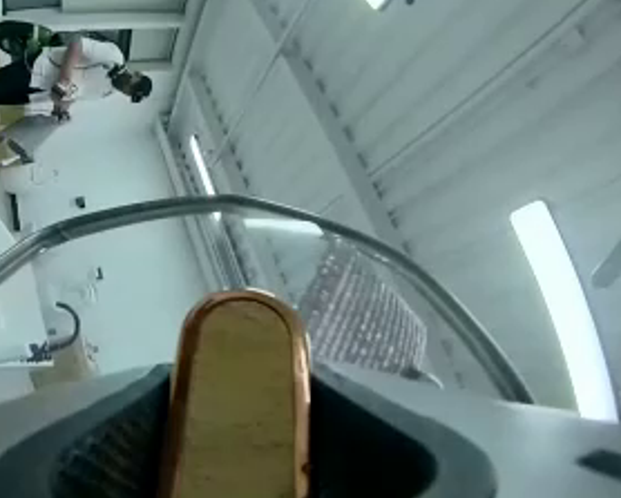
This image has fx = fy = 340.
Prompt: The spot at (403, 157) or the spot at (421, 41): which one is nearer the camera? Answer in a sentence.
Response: I'd say the spot at (421, 41).

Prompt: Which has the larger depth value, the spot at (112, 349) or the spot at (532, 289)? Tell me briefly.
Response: The spot at (112, 349), I'd say.

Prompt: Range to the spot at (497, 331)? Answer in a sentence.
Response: I'd say 2.04 m.

